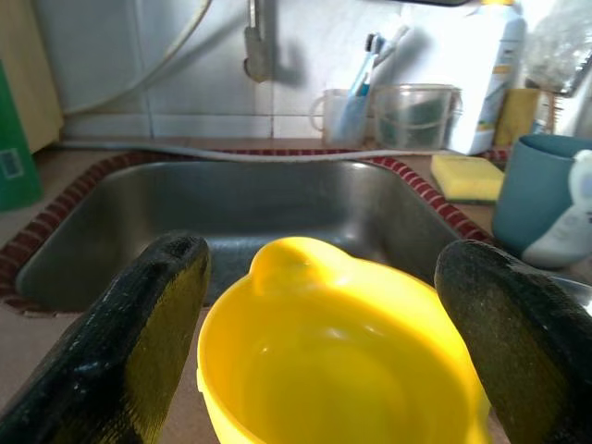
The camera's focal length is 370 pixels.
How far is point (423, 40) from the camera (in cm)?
58.4
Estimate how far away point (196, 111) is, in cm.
58.4
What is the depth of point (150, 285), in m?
0.07
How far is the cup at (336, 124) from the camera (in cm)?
55.5
